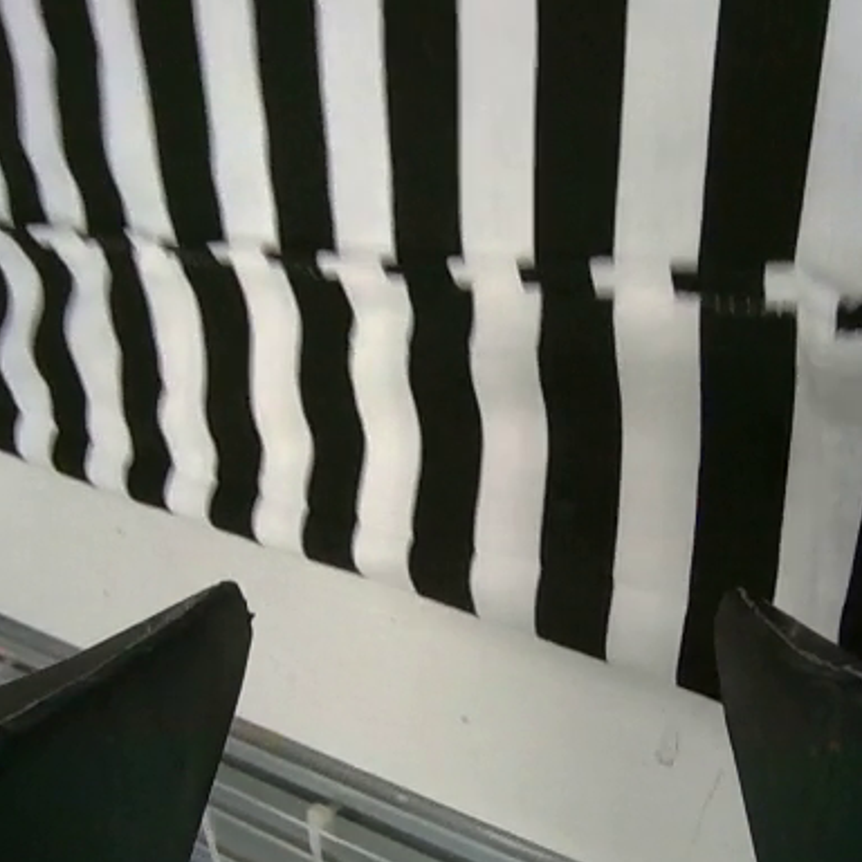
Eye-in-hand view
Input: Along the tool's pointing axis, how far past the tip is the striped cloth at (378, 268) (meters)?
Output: 0.108 metres
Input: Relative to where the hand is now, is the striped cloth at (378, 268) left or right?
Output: left
